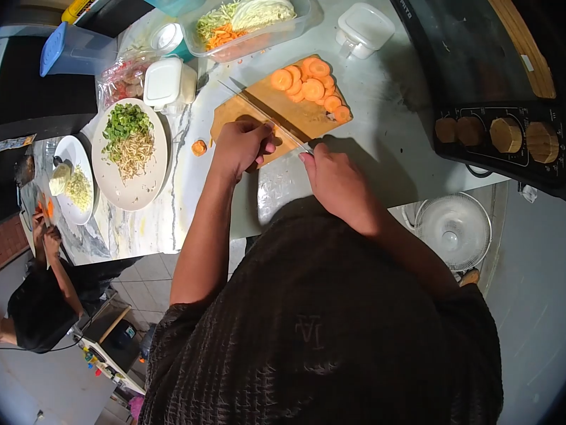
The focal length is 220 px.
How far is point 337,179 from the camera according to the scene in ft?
0.93

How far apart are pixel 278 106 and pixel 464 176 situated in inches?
16.53

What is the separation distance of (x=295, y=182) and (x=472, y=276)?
1.71m

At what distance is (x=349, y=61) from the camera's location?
12.06 inches

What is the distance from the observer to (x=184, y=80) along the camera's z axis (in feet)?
1.07

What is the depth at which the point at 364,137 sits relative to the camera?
35.1cm

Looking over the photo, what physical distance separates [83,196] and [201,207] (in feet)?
1.48

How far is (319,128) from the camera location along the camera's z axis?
0.34 metres

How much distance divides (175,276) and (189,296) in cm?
3.7

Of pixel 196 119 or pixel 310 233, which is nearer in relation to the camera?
pixel 310 233

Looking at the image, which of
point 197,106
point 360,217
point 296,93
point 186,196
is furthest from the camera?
point 186,196

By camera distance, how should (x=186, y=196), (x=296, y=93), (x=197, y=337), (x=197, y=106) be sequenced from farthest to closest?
(x=186, y=196) > (x=197, y=106) > (x=296, y=93) > (x=197, y=337)

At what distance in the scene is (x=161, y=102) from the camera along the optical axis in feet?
0.92

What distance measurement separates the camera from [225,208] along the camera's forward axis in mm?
296

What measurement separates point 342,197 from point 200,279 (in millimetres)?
222

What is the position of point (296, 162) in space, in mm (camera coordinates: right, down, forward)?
(24, -88, 380)

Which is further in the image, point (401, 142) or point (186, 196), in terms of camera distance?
point (186, 196)

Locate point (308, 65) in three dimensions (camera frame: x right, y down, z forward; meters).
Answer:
(0.043, -0.239, 0.293)

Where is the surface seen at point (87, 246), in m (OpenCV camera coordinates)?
(-0.651, 0.107, 0.502)

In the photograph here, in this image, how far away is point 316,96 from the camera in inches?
12.13

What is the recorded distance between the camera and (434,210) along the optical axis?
1088mm

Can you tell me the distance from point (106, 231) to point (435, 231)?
148.3cm

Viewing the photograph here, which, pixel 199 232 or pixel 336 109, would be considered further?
pixel 336 109
